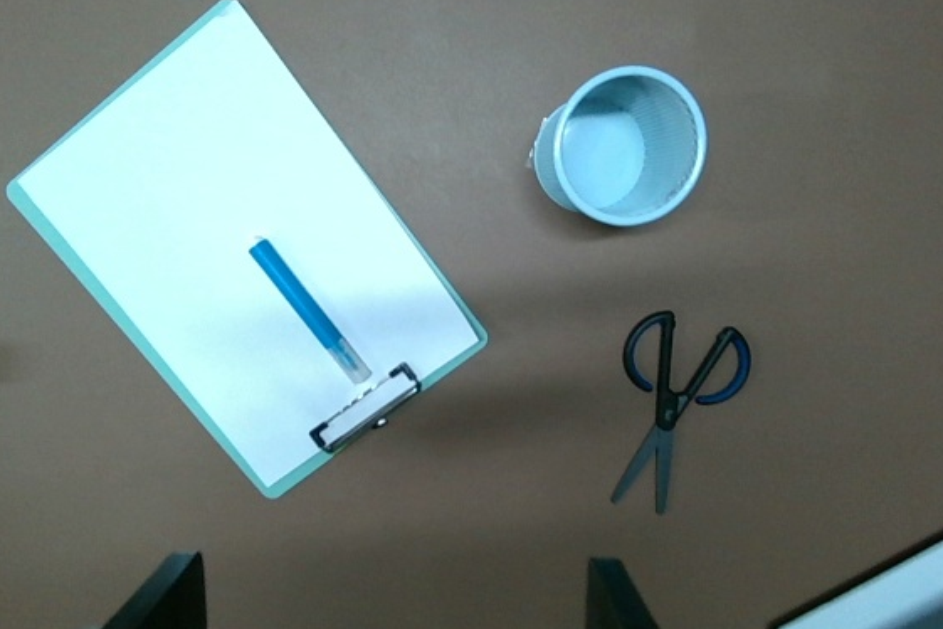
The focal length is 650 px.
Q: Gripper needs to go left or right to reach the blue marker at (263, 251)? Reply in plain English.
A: With the gripper as reference, the blue marker sits to the left.
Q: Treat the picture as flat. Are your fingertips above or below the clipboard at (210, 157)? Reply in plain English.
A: The fingertips appear below the clipboard at (210, 157) in the picture.
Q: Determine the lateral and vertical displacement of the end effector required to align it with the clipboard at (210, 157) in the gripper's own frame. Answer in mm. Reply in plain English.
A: In its own frame, the gripper should go toward the clipboard at (210, 157) by 156 millimetres to the left and 154 millimetres up.
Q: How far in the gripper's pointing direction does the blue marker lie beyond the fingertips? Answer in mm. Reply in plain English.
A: Looking down the gripper's axis, the fingertips are behind the blue marker by 321 millimetres.
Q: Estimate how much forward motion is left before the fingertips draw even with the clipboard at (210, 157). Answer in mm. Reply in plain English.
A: Along the tool axis, the clipboard at (210, 157) sits beyond the tool tip by 329 millimetres.
